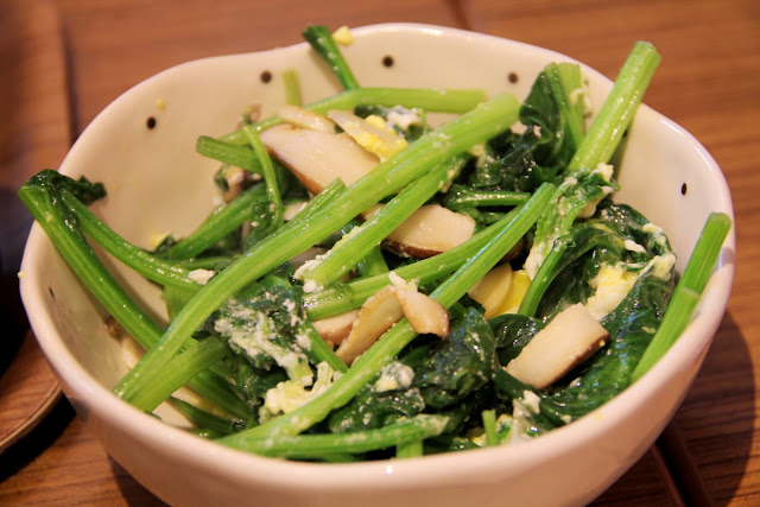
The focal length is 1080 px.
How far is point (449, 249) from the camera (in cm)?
20.4
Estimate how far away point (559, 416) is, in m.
0.174
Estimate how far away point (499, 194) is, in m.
0.216
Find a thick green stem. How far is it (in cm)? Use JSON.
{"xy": [324, 222], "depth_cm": 20.0}
